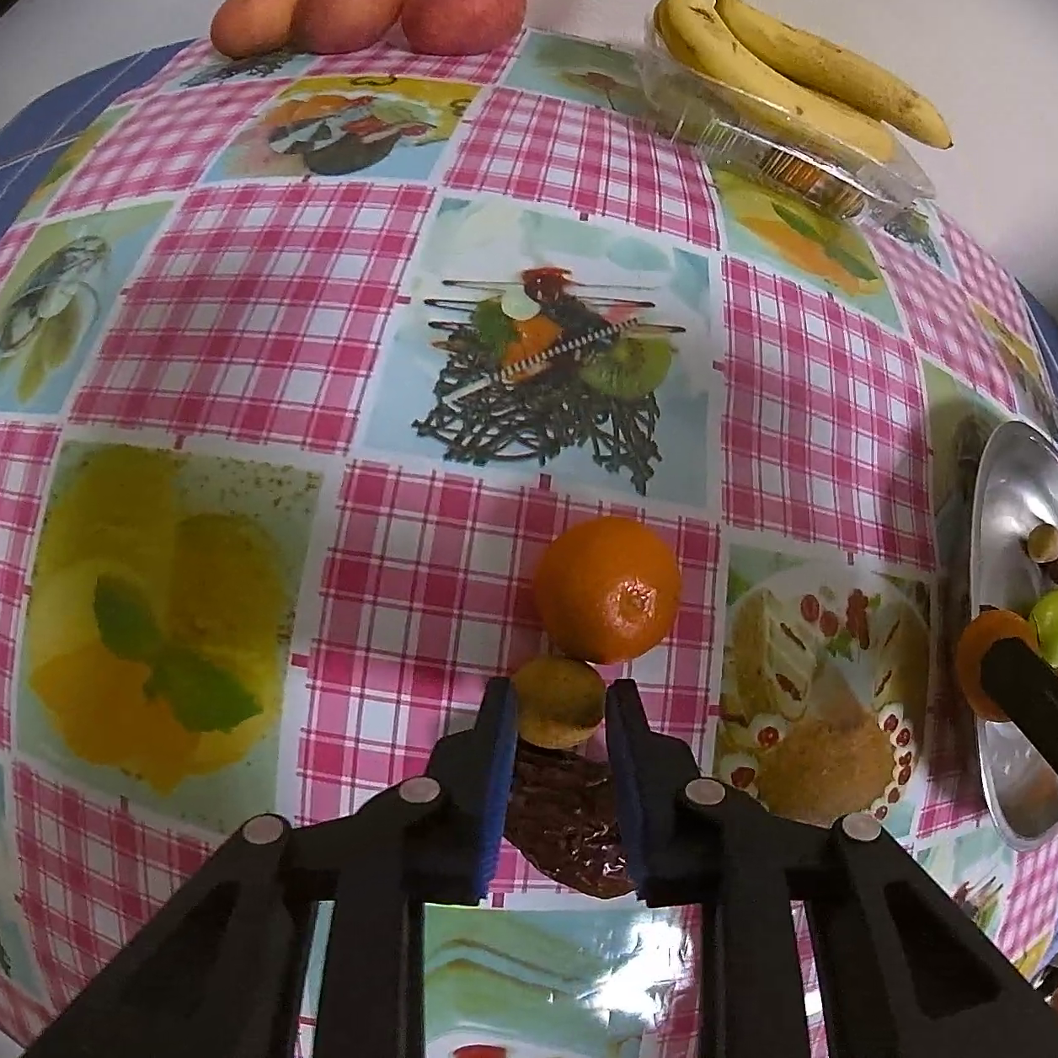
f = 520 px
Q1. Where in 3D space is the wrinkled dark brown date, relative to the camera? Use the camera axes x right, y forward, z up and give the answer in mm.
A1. (2, 116, -61)

